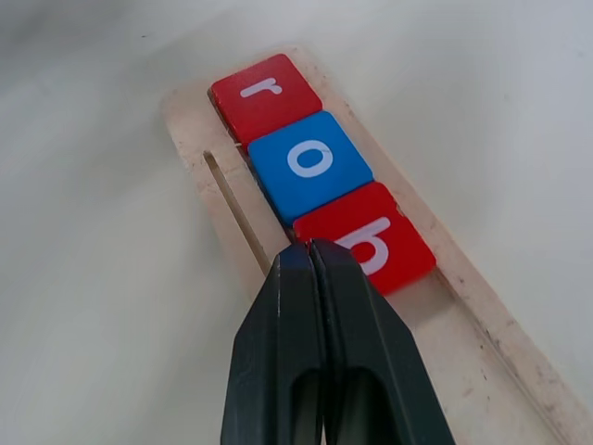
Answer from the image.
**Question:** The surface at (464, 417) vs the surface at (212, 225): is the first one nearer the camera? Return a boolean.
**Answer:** true

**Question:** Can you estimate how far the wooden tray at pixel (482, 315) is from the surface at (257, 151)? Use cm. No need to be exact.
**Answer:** 8

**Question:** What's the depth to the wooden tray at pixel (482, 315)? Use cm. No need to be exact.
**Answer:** 10

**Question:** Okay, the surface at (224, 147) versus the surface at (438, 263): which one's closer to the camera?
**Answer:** surface at (438, 263)

